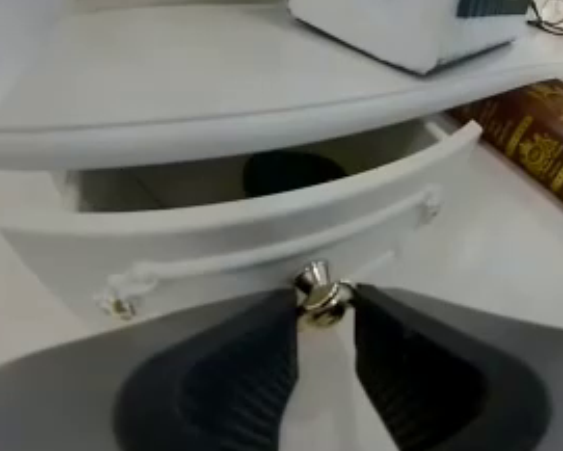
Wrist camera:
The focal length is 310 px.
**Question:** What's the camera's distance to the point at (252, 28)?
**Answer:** It's about 13.0 centimeters away.

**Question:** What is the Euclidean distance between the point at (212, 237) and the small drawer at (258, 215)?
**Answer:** They're about 1.4 centimeters apart.

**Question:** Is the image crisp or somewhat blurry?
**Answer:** It is somewhat blurry, with soft edges and little fine detail.

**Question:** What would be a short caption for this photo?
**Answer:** Gripper holding a white drawer's knob

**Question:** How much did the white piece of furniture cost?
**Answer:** I can't tell its price from the photo.

